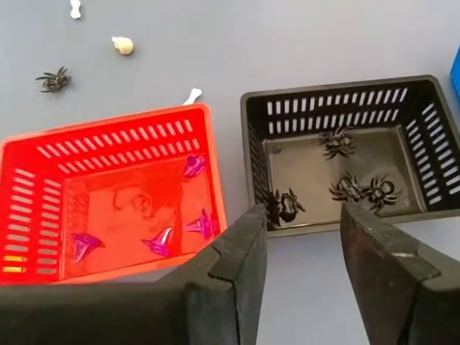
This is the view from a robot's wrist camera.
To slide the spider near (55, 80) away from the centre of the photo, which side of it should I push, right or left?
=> Right
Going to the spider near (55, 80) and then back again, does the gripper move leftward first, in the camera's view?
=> Yes
